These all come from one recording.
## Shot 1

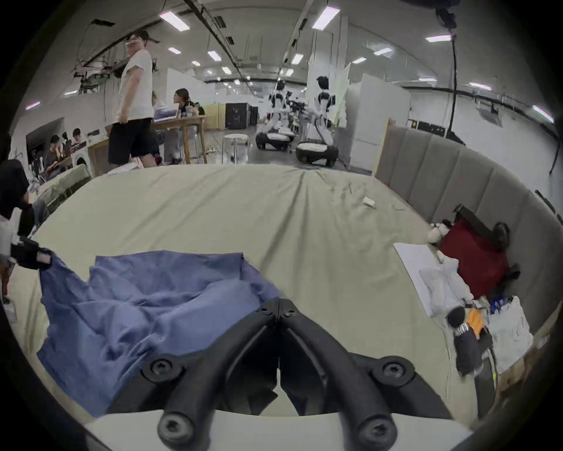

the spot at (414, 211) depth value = 22.5 inches
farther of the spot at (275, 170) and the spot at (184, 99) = the spot at (184, 99)
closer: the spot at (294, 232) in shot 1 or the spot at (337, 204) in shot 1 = the spot at (294, 232) in shot 1
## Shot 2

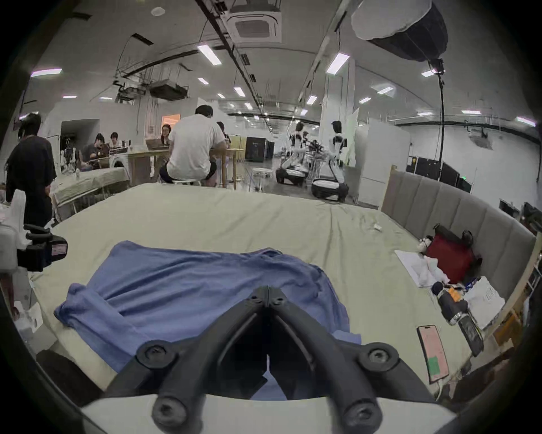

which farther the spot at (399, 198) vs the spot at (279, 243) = the spot at (399, 198)
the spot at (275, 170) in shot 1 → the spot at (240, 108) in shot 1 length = 284.4 inches
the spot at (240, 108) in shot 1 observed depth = 232.4 inches
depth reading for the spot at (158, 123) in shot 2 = 216.2 inches
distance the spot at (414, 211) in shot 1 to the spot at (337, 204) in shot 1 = 15.4 inches
